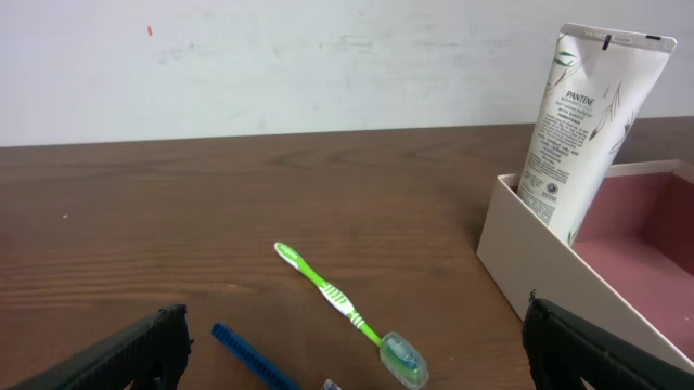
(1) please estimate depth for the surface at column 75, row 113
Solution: 0.540 meters.
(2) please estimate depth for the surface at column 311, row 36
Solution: 0.521 meters.
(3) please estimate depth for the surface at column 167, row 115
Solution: 0.559 meters.
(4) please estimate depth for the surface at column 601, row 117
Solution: 0.214 meters.
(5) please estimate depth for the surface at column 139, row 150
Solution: 0.548 meters.
